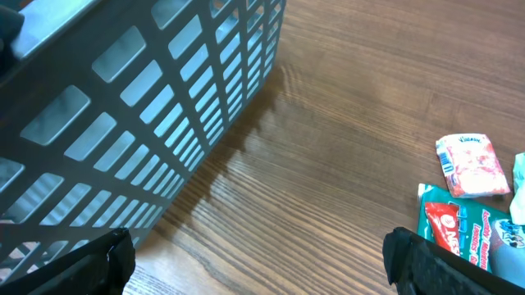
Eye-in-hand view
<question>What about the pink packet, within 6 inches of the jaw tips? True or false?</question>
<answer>false</answer>
